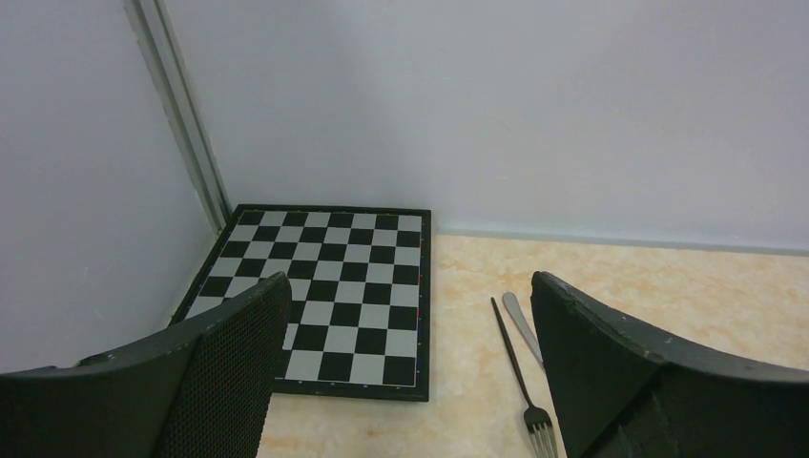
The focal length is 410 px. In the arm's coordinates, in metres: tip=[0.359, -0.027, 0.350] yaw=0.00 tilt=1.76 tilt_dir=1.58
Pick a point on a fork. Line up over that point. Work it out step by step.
Fork: at (537, 419)
Where the gripper would land: below the image
Error right in the image ≈ 0.143 m
Error up in the image ≈ 0.103 m
Image right, in the arm's axes = (cos(yaw), sin(yaw)) = (cos(0.00), sin(0.00)) = (1.000, 0.000)
Image up, in the arm's axes = (-sin(yaw), cos(yaw)) = (0.000, 1.000)
Move = error right · image right + error up · image up = 0.143 · (1.000, 0.000) + 0.103 · (0.000, 1.000) = (0.143, 0.103) m
Target = tip + move = (0.359, -0.027) + (0.143, 0.103) = (0.502, 0.076) m
Length of the move = √(0.143² + 0.103²) = 0.176 m
Lined up before the move (within 0.02 m)? 0.176 ≥ 0.02, so no
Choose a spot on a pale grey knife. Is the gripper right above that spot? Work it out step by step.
Pale grey knife: at (509, 300)
Where the gripper would land: below the image
Error right in the image ≈ 0.145 m
Error up in the image ≈ 0.271 m
Image right, in the arm's axes = (cos(yaw), sin(yaw)) = (cos(0.00), sin(0.00)) = (1.000, 0.000)
Image up, in the arm's axes = (-sin(yaw), cos(yaw)) = (0.000, 1.000)
Move = error right · image right + error up · image up = 0.145 · (1.000, 0.000) + 0.271 · (0.000, 1.000) = (0.145, 0.271) m
Target = tip + move = (0.359, -0.027) + (0.145, 0.271) = (0.504, 0.244) m
Length of the move = √(0.145² + 0.271²) = 0.307 m
Lined up (within 0.02 m)? 0.307 ≥ 0.02, so no
